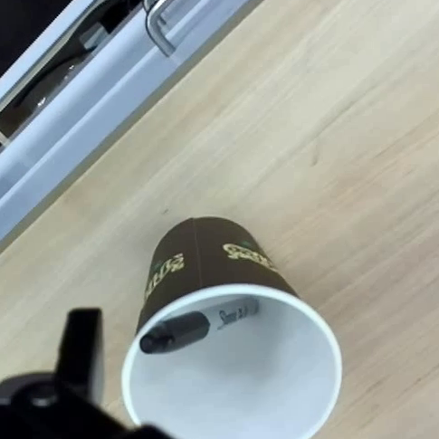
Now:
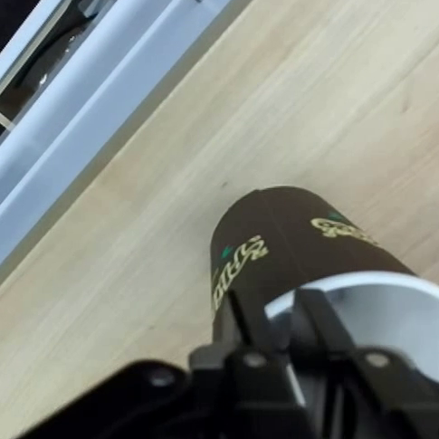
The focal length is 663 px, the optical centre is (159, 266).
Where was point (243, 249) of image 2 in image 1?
[168, 263]
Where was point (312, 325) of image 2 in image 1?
moved
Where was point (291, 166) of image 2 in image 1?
[221, 200]
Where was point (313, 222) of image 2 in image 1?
[224, 246]
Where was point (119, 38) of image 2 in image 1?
[110, 73]
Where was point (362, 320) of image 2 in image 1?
[265, 331]
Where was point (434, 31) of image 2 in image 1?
[338, 103]
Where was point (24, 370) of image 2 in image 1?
out of view
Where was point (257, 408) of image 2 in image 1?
on the gripper
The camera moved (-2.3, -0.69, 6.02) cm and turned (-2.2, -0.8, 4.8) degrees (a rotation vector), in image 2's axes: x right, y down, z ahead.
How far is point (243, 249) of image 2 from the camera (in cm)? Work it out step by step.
Same point in image 1: (168, 263)
Lens distortion: small
Corrected for the turn = (168, 263) rotated by (2.2, 0.8, -4.8) degrees = (176, 236)
Parallax in x = 176 − 243 = -67 px
Pixels from centre = 176 − 159 = 17 px
Depth = (focal length × move right − pixels from centre × move ahead) ÷ parallax = (663 × (-2.3) − 17 × 6.02) ÷ (-67) = (-1524.9 − 102.34) ÷ (-67) = -1627.24 ÷ (-67) = 24.3 cm
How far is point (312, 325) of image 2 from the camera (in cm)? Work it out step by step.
Same point in image 1: it moved, so can't triangulate
Depth ≈ 15.2 cm
